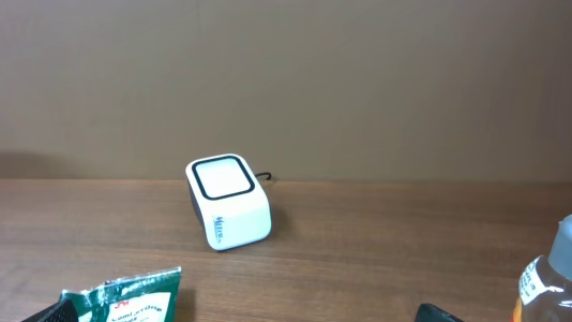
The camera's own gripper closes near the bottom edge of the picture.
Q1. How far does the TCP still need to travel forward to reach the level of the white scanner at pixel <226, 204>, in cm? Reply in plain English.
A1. For the fingertips to be even with the white scanner at pixel <226, 204>, the arm must advance 32.5 centimeters.

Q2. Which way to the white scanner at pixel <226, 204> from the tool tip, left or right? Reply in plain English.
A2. Relative to my fingers, the white scanner at pixel <226, 204> is on my left.

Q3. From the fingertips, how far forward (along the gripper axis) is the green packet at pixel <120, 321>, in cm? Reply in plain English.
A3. The axial distance from the jaws to the green packet at pixel <120, 321> is 17.0 centimeters.

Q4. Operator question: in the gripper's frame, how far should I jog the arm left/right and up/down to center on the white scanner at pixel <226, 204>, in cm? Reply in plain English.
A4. To center the white scanner at pixel <226, 204> on the tool axis, the gripper moves 2.6 centimeters left and 12.7 centimeters down.

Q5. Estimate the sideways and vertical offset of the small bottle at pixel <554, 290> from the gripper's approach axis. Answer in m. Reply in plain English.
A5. The alignment correction needed for the small bottle at pixel <554, 290> in the gripper's own frame is 0.163 meters right and 0.051 meters down.

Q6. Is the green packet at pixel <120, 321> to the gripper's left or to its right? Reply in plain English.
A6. To grasp the green packet at pixel <120, 321>, the jaws have to slide left.

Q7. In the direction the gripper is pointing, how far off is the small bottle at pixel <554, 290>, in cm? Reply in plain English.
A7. Along the tool axis, the small bottle at pixel <554, 290> sits beyond the tool tip by 7.4 centimeters.

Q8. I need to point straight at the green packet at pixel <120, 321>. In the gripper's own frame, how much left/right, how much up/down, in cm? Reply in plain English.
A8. Aligning the claw with the green packet at pixel <120, 321> in gripper coordinates takes 11.7 centimeters left and 17.1 centimeters down.

